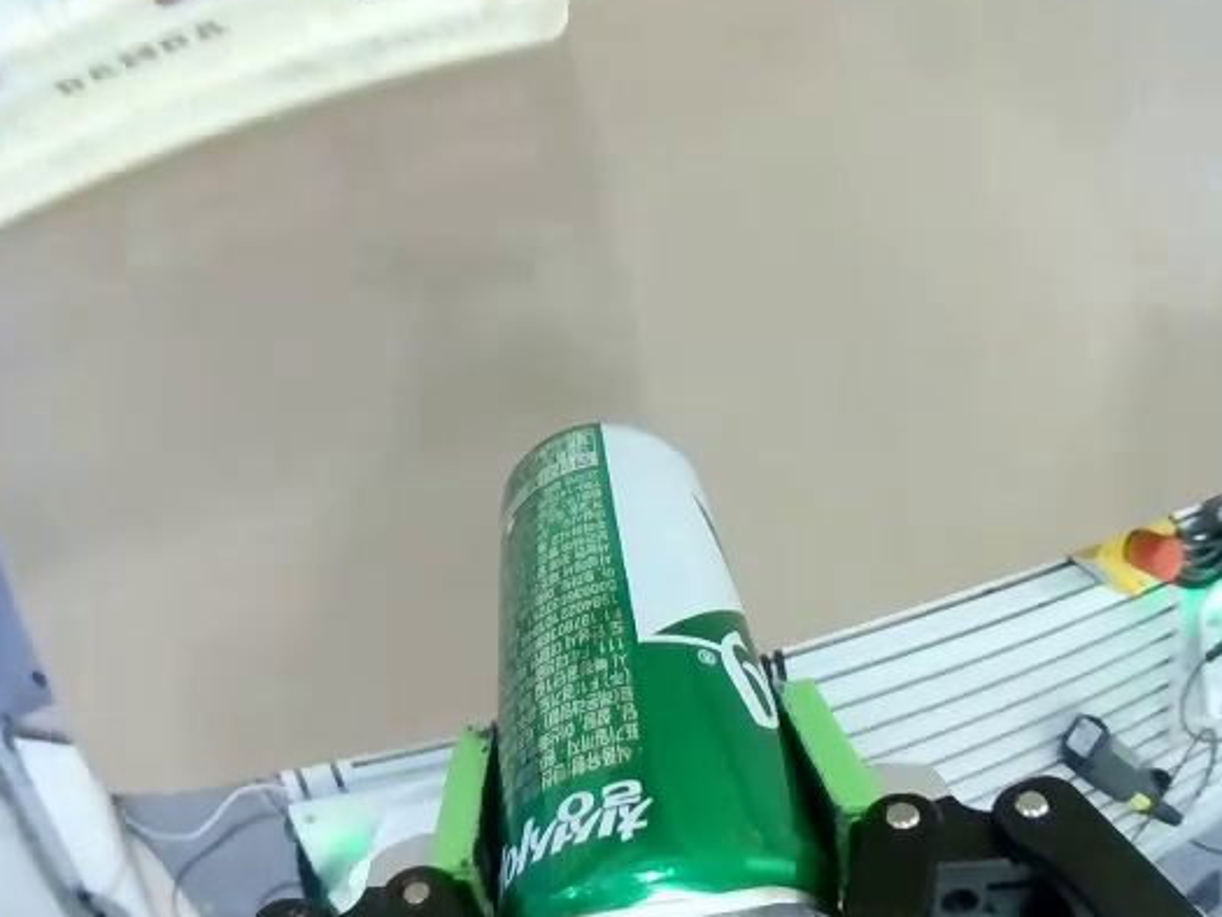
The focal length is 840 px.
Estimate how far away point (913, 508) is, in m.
0.506
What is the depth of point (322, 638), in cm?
43.7
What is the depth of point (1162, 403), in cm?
54.4
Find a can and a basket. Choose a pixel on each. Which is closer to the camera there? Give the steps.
Can: pixel (664, 880), depth ≈ 10.1 cm
Basket: pixel (89, 103), depth ≈ 26.4 cm
Comparison: 10.1 < 26.4
Answer: can
